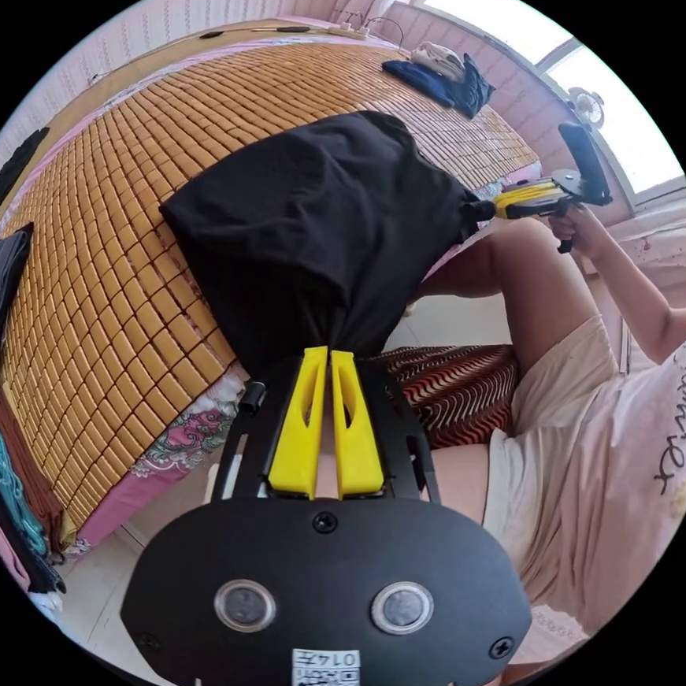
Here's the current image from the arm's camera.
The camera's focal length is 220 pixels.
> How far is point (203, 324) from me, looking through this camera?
22.1cm.
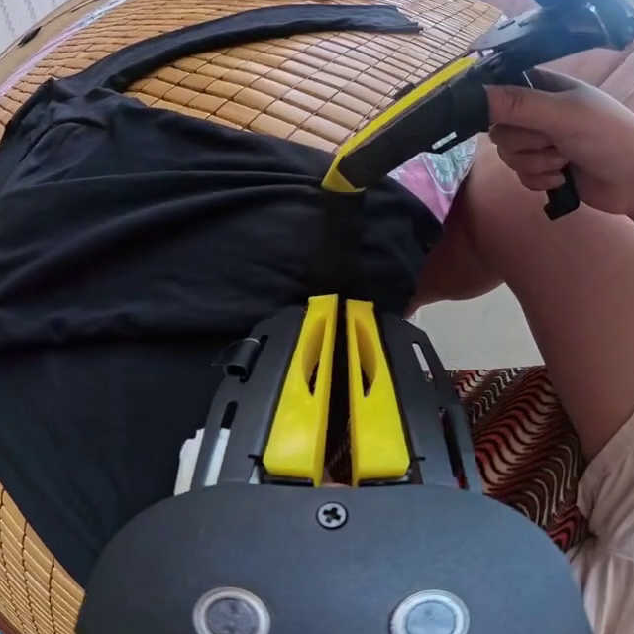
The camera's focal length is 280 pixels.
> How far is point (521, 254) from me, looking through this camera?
23.5cm.
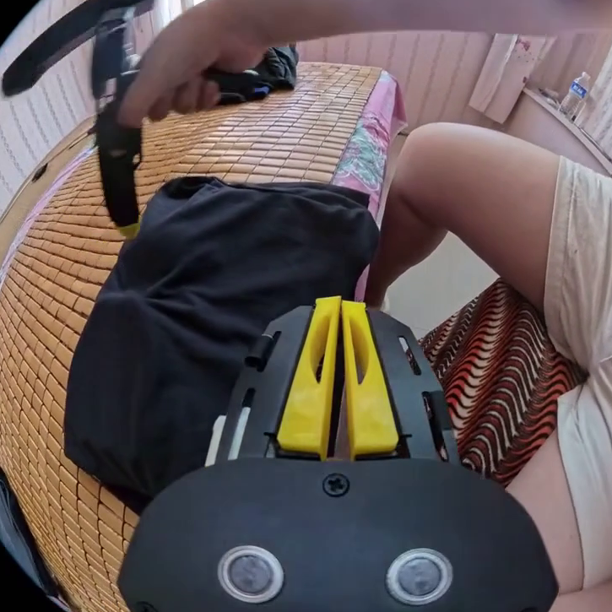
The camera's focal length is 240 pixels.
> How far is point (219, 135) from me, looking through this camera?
43.3cm.
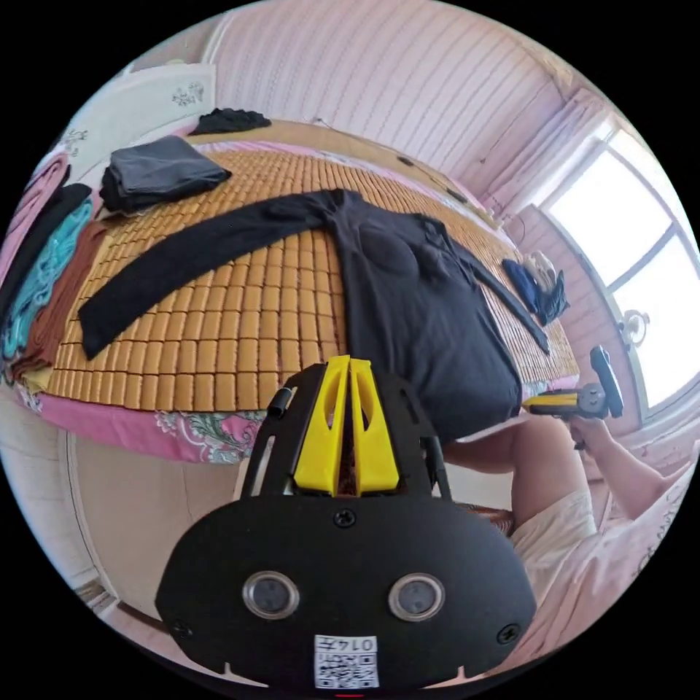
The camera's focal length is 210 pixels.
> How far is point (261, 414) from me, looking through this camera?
21.5cm.
